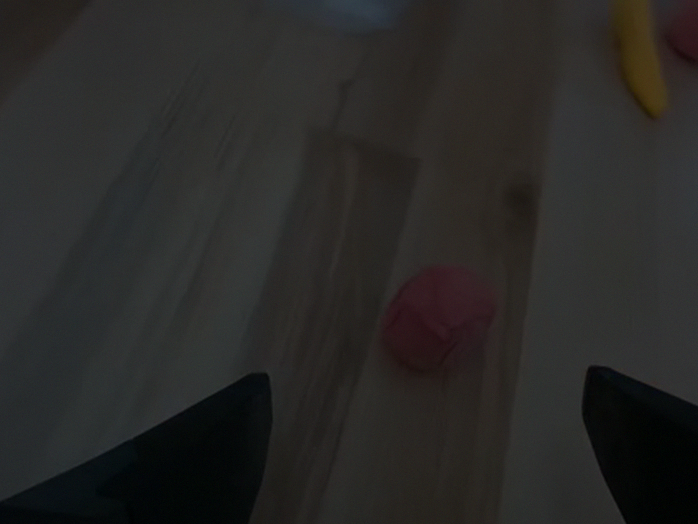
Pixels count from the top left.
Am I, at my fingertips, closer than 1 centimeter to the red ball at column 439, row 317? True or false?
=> false
